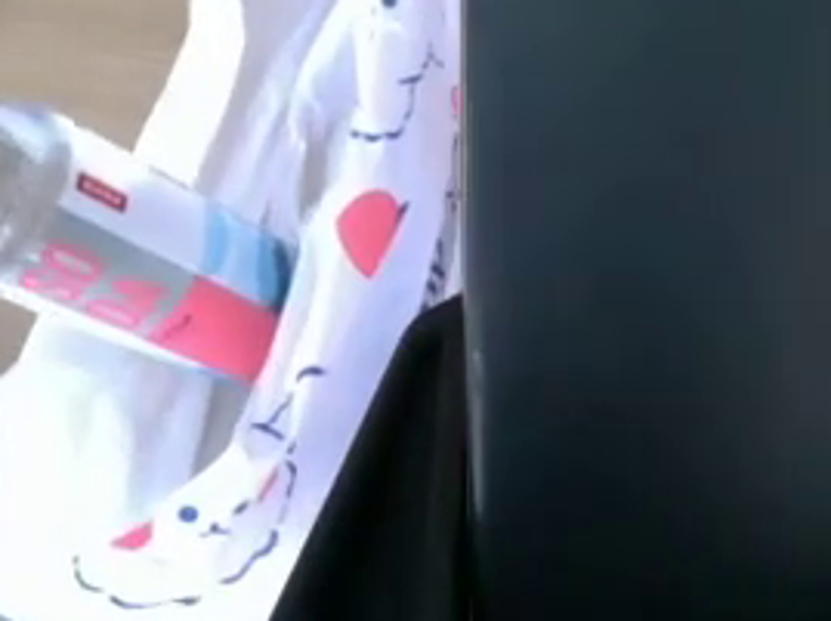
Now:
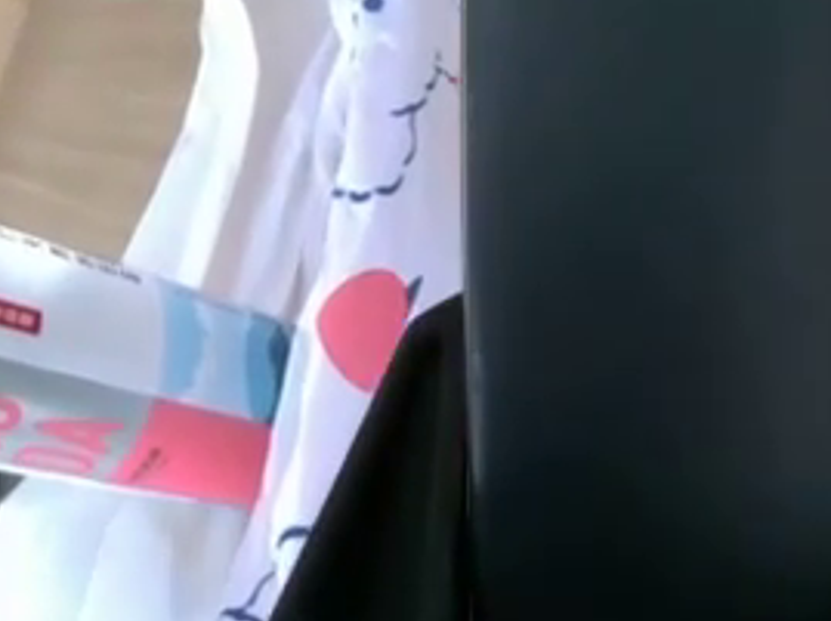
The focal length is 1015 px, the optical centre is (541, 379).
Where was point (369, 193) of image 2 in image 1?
[379, 135]
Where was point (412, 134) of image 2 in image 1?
[411, 98]
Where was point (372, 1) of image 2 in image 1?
out of view
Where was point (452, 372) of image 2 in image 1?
on the gripper
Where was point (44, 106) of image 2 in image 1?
out of view
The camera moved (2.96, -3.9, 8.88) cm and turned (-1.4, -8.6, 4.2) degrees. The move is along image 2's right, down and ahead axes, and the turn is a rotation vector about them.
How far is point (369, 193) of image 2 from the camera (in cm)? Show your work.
Same point in image 1: (379, 135)
Lens distortion: small
With the camera's turn undone = (379, 135) rotated by (1.4, 8.6, -4.2) degrees = (514, 119)
Shift in x = 514 - 369 = 145 px
Pixels from centre = 514 - 541 = -27 px
Depth = (focal length * move right - pixels from centre * move ahead) / shift = (1015 * 2.96 - (-27) * 8.88) / 145 = (3004.4 - (-239.76)) / 145 = 3244.16 / 145 = 22.4 cm
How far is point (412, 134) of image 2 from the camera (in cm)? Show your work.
Same point in image 1: (411, 98)
Lens distortion: small
With the camera's turn undone = (411, 98) rotated by (1.4, 8.6, -4.2) degrees = (543, 79)
Shift in x = 543 - 412 = 131 px
Pixels from centre = 543 - 541 = 2 px
Depth = (focal length * move right - pixels from centre * move ahead) / shift = (1015 * 2.96 - 2 * 8.88) / 131 = (3004.4 - 17.76) / 131 = 2986.64 / 131 = 22.8 cm
